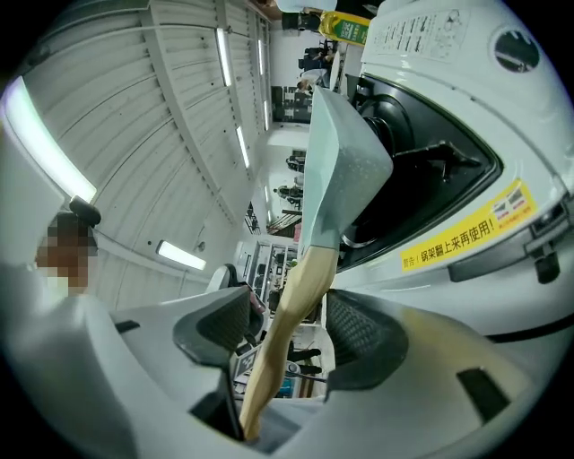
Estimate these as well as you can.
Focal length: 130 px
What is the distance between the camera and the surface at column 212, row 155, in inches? 105.6 in.
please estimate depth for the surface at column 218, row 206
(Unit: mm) 3343 mm.
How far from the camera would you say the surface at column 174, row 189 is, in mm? 1853 mm.
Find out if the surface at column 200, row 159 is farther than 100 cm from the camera Yes.
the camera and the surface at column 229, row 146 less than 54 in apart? No.
